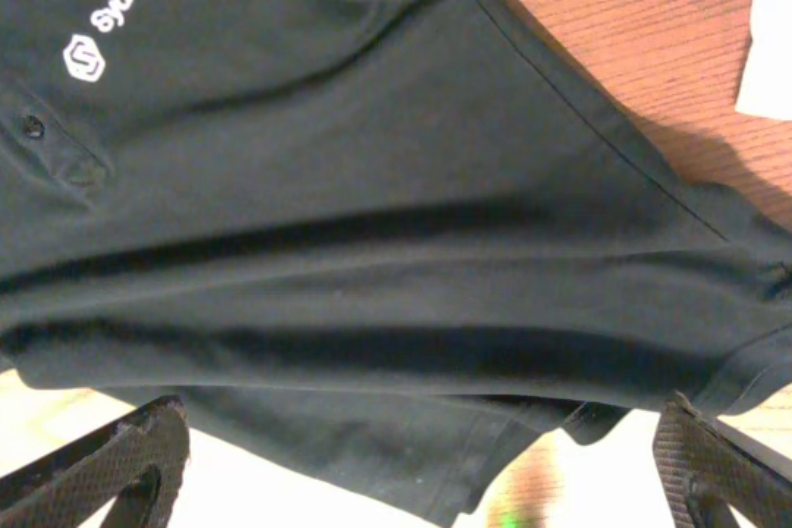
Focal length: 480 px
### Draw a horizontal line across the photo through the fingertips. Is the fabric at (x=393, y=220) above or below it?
above

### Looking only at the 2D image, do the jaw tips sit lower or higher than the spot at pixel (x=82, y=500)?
higher

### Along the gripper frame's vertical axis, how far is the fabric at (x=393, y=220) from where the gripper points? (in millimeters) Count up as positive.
-20

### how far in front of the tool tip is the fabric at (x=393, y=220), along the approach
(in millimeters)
185

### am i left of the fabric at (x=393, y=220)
no

